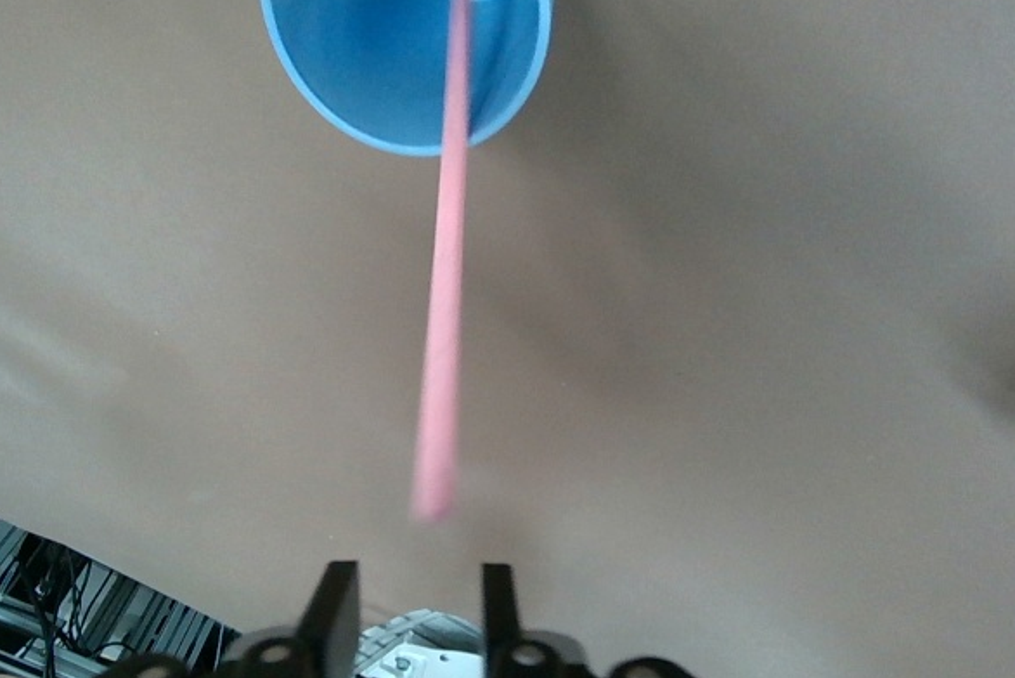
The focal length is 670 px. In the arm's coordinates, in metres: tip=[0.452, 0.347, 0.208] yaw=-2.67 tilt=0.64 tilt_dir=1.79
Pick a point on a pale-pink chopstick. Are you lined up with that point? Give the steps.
Pale-pink chopstick: pixel (437, 432)
Where the gripper would land if it went straight down: (520, 189)
Gap right in the picture ≈ -0.003 m
Gap up in the picture ≈ 0.025 m (as if seen from straight overhead; perspective puts the point's pixel below the landing spot)
Picture right, in the arm's axes = (cos(yaw), sin(yaw)) = (cos(-2.67), sin(-2.67)) = (-0.891, -0.454)
Picture up, in the arm's axes = (-sin(yaw), cos(yaw)) = (0.454, -0.891)
Move = gap right × picture right + gap up × picture up = -0.003 × (-0.891, -0.454) + 0.025 × (0.454, -0.891) = (0.014, -0.021) m
Goal = tip + move = (0.452, 0.347) + (0.014, -0.021) = (0.466, 0.326) m
Length of the move = √(0.014² + (-0.021)²) = 0.025 m
Lined up (within 0.02 m)? 0.025 ≥ 0.02, so no
